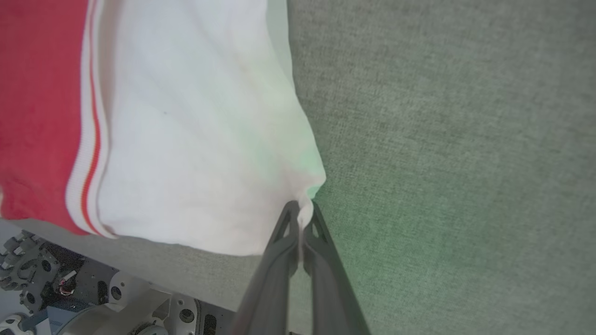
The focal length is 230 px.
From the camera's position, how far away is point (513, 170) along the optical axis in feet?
0.288

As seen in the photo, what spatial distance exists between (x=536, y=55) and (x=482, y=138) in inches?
1.37

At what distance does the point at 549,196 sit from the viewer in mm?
87

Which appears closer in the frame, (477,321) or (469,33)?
(469,33)

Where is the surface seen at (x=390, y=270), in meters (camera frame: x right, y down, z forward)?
(0.042, 0.047, 0.104)

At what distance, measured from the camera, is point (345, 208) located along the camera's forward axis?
10.2 centimetres

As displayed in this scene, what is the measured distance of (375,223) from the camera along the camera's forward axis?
10.1 cm

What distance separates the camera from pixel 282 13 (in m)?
0.087

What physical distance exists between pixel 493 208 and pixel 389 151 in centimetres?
4.8

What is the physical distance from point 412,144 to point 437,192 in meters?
0.023

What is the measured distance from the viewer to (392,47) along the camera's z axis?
8.5 cm

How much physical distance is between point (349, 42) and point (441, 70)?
0.036m

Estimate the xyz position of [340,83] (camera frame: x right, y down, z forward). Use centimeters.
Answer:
(1.7, -3.3, 9.0)

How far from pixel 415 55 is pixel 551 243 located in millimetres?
96

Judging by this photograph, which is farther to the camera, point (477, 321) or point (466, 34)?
point (477, 321)

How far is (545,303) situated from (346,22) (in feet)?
0.481

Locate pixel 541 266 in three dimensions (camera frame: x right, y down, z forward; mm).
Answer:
(104, 42, 92)

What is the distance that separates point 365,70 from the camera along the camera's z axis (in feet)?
0.289

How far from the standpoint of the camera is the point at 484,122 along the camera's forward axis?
0.086 metres

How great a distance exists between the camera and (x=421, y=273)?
102mm
